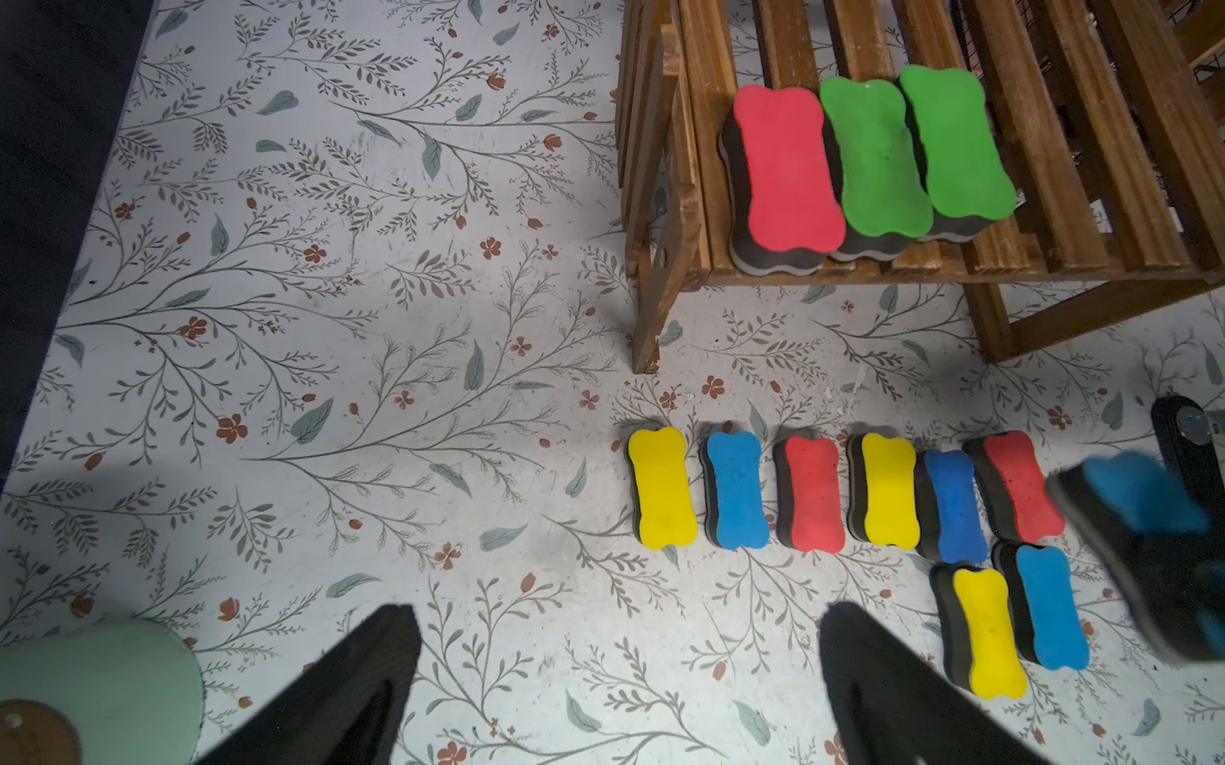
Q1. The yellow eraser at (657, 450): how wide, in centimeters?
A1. About 3.4 cm, judging by the image.

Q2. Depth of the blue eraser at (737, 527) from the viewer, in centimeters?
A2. Maybe 27.7 cm.

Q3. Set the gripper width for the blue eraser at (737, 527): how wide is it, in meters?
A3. Best guess: 0.035 m.

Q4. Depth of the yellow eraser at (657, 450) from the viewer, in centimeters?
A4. Depth: 28.3 cm.

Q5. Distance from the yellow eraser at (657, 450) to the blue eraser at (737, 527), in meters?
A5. The distance is about 0.069 m.

